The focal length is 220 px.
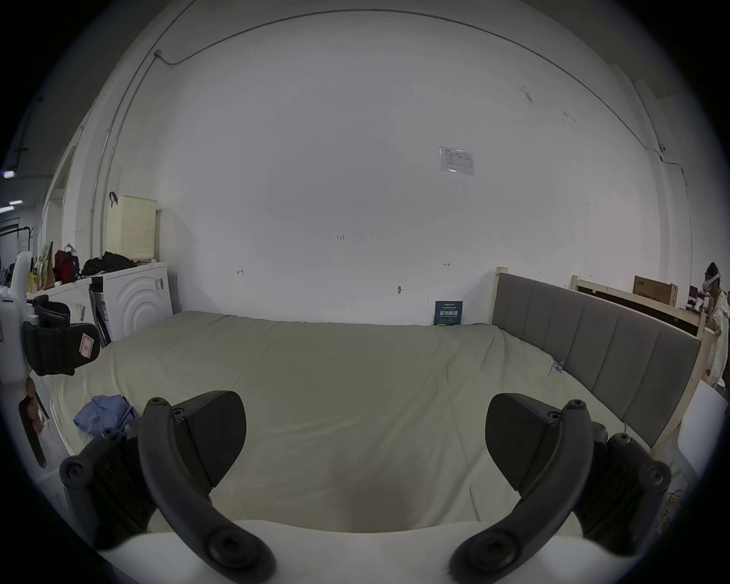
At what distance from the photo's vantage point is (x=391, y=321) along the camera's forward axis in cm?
126.4

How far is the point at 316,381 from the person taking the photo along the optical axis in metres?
0.621

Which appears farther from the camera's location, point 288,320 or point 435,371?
point 288,320

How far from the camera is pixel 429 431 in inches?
16.77

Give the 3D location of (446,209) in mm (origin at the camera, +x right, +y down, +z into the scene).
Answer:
(469, -478, 1133)

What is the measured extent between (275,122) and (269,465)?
1651 millimetres

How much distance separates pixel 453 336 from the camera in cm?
98.0

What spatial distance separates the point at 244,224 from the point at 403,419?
4.334 feet

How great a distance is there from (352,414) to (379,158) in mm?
1231

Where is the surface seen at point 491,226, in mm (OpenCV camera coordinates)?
(770, -403, 1142)

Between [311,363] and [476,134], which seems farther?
[476,134]

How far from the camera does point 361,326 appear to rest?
1.138 metres

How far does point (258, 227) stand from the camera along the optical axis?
3.837 ft

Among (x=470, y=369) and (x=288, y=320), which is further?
(x=288, y=320)

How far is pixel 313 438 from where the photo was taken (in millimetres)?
402

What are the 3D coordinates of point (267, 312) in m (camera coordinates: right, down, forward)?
(-0.614, 0.127, 1.264)

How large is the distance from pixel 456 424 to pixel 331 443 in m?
0.303

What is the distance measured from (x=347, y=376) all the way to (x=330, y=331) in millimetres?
415

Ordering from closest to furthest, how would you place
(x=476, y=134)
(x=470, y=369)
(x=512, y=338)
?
(x=470, y=369) < (x=512, y=338) < (x=476, y=134)

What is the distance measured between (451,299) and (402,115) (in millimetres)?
1184

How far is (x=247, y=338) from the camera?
0.879 metres

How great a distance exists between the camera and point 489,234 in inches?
45.35

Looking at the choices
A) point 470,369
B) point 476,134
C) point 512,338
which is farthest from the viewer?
point 476,134
